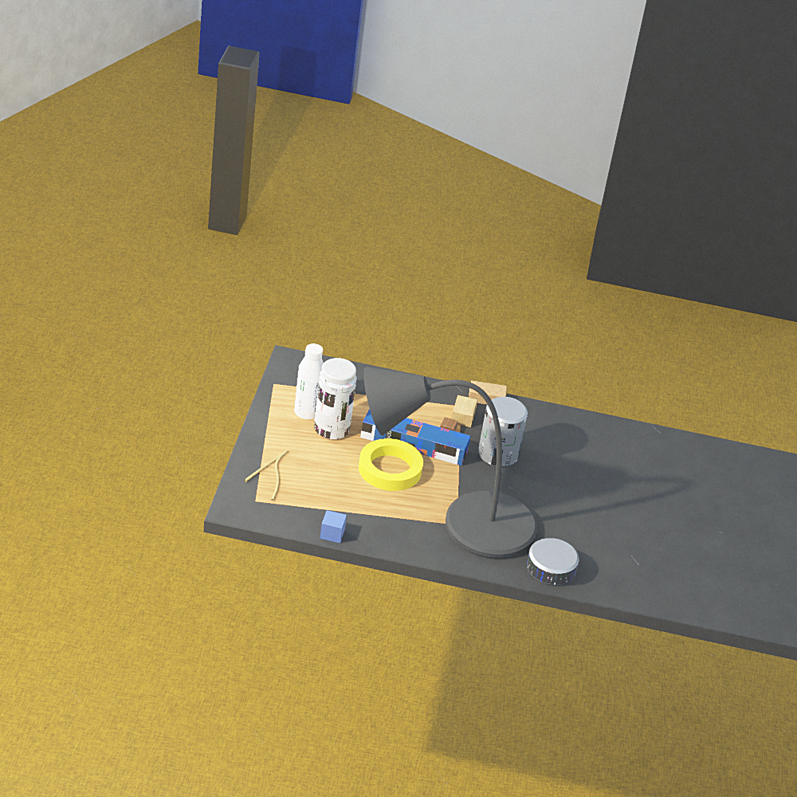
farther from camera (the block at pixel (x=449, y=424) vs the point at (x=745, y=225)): point at (x=745, y=225)
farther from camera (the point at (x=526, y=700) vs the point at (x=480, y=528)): point at (x=526, y=700)
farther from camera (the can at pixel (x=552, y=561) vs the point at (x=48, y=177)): point at (x=48, y=177)
